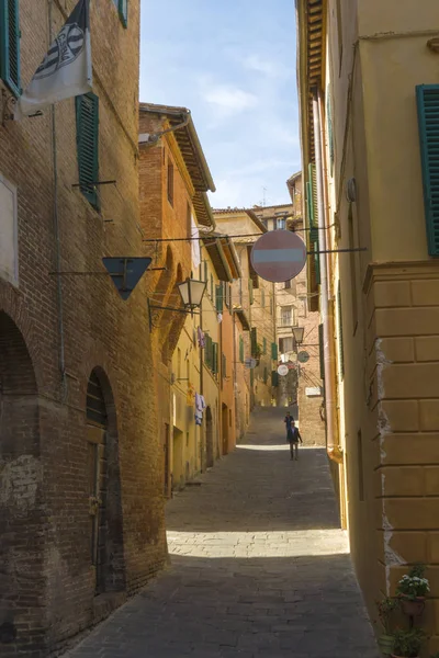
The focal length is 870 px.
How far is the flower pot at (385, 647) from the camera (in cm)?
700.0
